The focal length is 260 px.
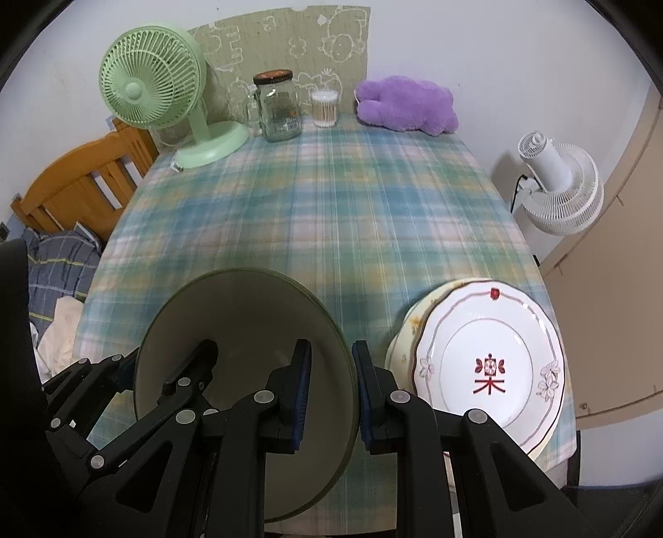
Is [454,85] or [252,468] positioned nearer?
[252,468]

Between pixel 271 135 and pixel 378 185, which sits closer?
pixel 378 185

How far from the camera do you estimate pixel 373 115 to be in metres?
0.432

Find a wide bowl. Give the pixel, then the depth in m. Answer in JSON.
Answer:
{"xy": [240, 318], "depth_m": 0.138}

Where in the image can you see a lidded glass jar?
[278, 107]

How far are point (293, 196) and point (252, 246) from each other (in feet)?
0.329

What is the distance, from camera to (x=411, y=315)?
219 millimetres

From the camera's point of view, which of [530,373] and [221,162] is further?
[221,162]

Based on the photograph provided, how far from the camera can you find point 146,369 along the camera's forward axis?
0.365 ft

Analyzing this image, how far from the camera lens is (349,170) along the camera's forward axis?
0.380 m

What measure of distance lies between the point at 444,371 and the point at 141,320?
1.137 ft

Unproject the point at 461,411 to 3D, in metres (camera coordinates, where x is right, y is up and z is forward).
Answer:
(0.118, -0.114, 0.186)

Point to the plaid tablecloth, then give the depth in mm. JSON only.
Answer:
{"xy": [331, 214], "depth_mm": 331}

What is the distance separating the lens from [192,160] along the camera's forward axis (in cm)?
40.7

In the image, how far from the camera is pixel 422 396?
174mm

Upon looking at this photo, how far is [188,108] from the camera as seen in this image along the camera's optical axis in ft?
0.976

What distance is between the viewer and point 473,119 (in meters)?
0.488

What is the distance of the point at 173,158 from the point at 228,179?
206mm

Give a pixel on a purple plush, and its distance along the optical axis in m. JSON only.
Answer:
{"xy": [406, 103], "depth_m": 0.403}

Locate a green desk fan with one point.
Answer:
(153, 87)

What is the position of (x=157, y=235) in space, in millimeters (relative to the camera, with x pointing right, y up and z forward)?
(-267, 74, 326)

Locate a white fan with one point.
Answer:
(554, 182)

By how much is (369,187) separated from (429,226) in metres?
0.108
